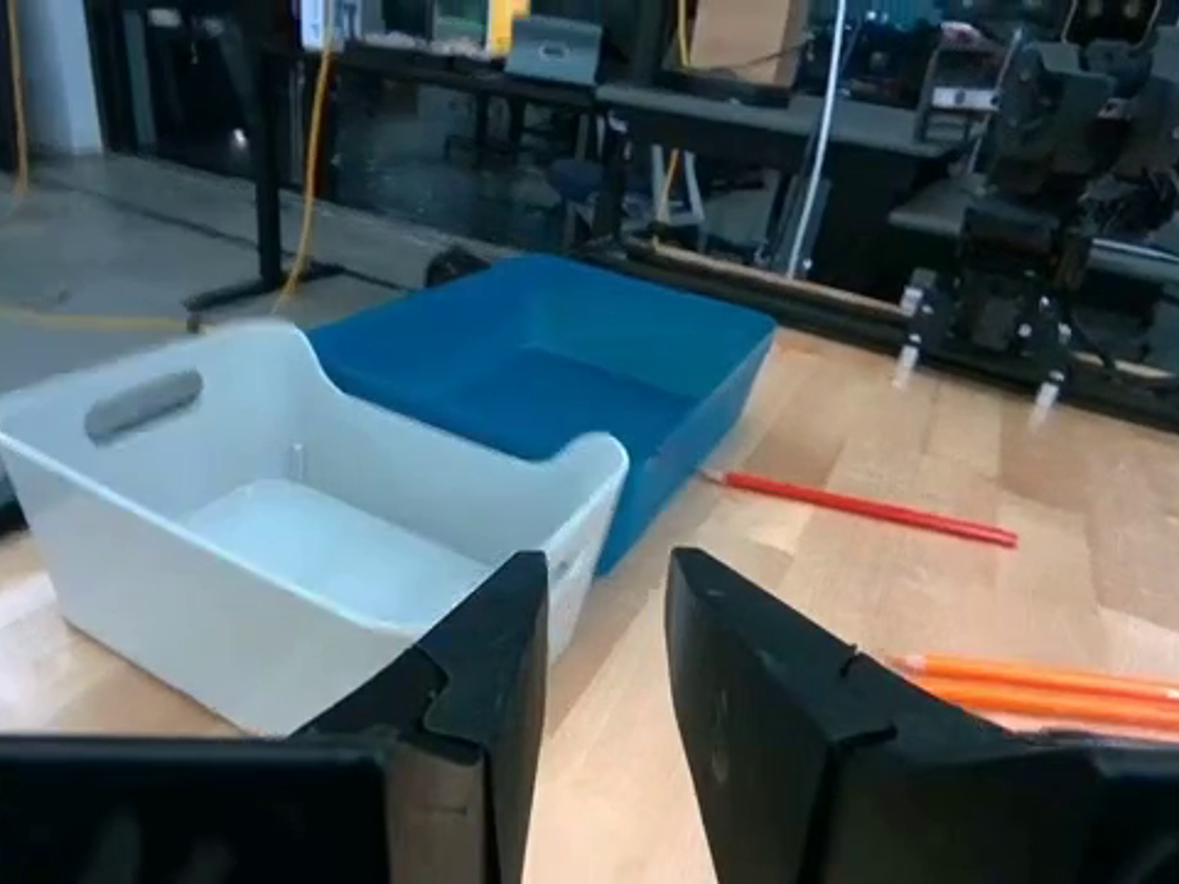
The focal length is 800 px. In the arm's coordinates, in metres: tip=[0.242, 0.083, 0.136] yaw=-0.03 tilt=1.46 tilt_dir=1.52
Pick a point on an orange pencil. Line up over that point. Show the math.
Orange pencil: pixel (927, 664)
Going straight down, the gripper lands: below the image
Gap right in the image ≈ 0.171 m
Gap up in the image ≈ 0.165 m
Image right, in the arm's axes = (cos(yaw), sin(yaw)) = (cos(-0.03), sin(-0.03)) = (1.000, -0.030)
Image up, in the arm's axes = (-sin(yaw), cos(yaw)) = (0.030, 1.000)
Move = gap right × image right + gap up × image up = 0.171 × (1.000, -0.030) + 0.165 × (0.030, 1.000) = (0.176, 0.160) m
New position = tip + move = (0.242, 0.083) + (0.176, 0.160) = (0.418, 0.243) m
Distance to move = √(0.176² + 0.160²) = 0.238 m
Already lined up (within 0.02 m)? 0.238 ≥ 0.02, so no
